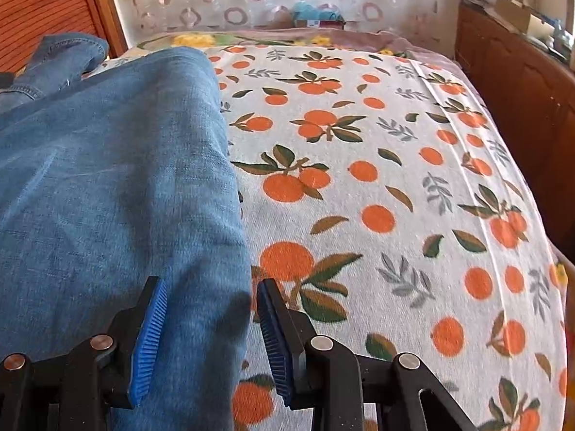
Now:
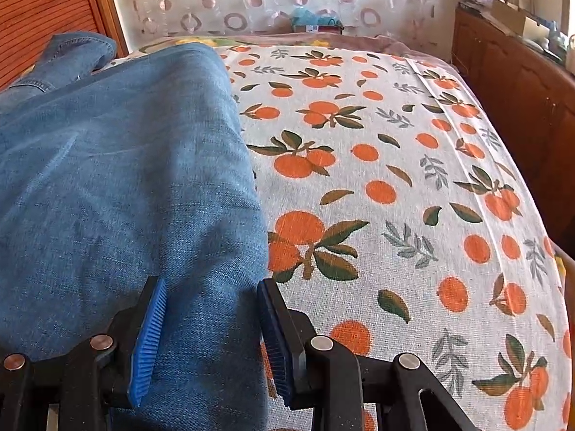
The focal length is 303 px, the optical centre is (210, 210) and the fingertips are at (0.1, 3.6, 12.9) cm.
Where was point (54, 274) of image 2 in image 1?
[29, 309]
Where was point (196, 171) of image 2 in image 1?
[175, 204]
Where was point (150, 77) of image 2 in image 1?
[133, 87]
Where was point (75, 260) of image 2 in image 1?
[50, 296]
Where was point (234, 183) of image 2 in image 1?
[215, 216]
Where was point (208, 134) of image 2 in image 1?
[190, 159]
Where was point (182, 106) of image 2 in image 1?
[164, 123]
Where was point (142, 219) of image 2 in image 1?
[120, 253]
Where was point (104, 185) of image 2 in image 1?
[80, 211]
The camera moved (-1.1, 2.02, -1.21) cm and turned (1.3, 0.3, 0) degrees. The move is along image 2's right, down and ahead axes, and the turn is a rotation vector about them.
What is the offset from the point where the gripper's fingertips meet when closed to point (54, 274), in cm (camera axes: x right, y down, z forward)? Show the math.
Same point in image 1: (29, 309)
Lens distortion: too large to triangulate
Estimated depth: about 13.6 cm
Right of the camera: about -7.9 cm
Down from the camera: about 3.3 cm
Offset = (right, down, depth) - fingertips = (-7.9, 3.3, 13.6) - (0.1, 3.6, 12.9) = (-8.0, -0.3, 0.7) cm
Would the fingertips close on that exact spot? no
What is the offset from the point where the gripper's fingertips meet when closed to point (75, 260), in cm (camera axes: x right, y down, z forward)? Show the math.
Same point in image 1: (50, 296)
Lens distortion: too large to triangulate
Estimated depth: about 14.0 cm
Right of the camera: about -6.8 cm
Down from the camera: about 2.5 cm
Offset = (right, down, depth) - fingertips = (-6.8, 2.5, 14.0) - (0.1, 3.6, 12.9) = (-6.9, -1.1, 1.1) cm
Would the fingertips close on that exact spot? no
